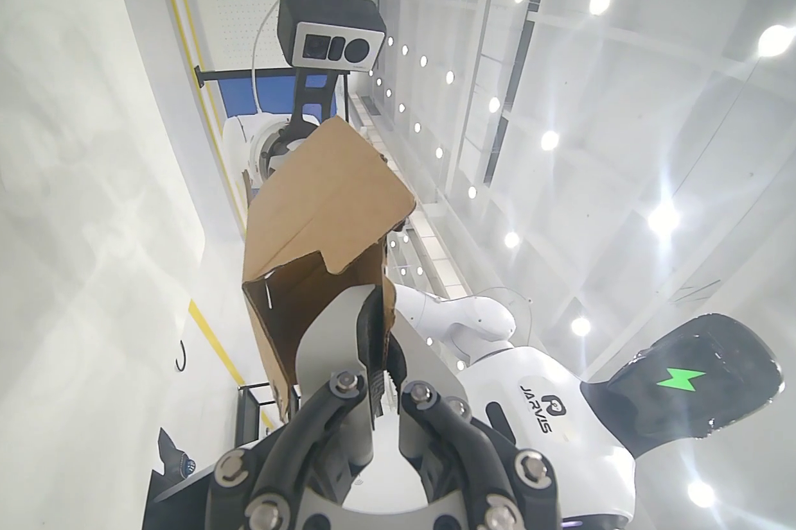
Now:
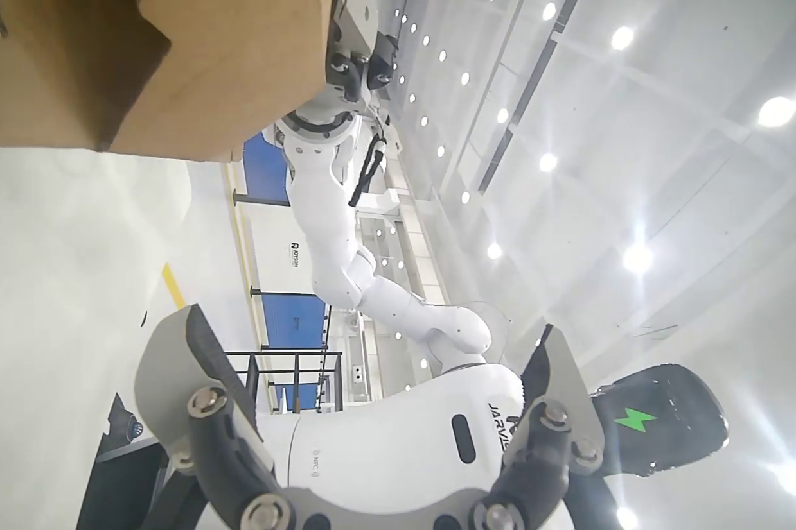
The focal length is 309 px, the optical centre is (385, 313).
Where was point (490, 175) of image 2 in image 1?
[493, 165]
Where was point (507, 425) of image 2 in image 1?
[543, 405]
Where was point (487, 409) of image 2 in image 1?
[520, 392]
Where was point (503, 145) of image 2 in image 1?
[500, 134]
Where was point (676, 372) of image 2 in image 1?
[716, 322]
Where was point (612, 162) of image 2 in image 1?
[616, 126]
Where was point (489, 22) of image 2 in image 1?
[463, 18]
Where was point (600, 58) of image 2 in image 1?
[580, 27]
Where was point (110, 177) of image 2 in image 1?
[125, 230]
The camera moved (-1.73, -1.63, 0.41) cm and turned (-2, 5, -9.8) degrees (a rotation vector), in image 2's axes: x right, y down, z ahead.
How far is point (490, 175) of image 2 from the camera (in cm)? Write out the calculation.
Same point in image 1: (493, 165)
Lens distortion: small
With the camera's turn undone = (493, 165) rotated by (2, -5, 9.8) degrees = (489, 174)
Disparity in x = 489 - 490 = -1 px, too small to triangulate
Estimated depth: about 558.9 cm
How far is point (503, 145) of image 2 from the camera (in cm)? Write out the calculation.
Same point in image 1: (500, 134)
Lens distortion: small
With the camera's turn undone = (500, 134) rotated by (2, -5, 9.8) degrees = (501, 145)
Disparity in x = 501 - 503 = -2 px, too small to triangulate
Estimated depth: about 530.0 cm
